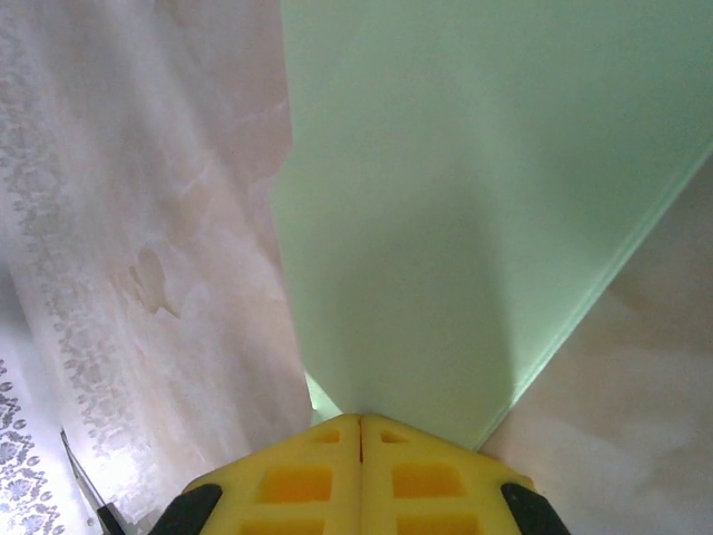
**Question:** Where along the depth axis is point [246, 347], counting from the camera, in inches? No need to be exact. Number only.
**Answer:** 5

**Question:** What's the 3D distance point [128, 133] to point [464, 113], in inches? No need to be exact. Number only.
**Answer:** 5

**Question:** By how much does the camera's distance to point [128, 133] exceed its distance to point [599, 503], in inches? No need to be exact. Number only.
**Answer:** 3

**Question:** Camera distance of point [152, 375], in inches? No need to be exact. Number only.
**Answer:** 8

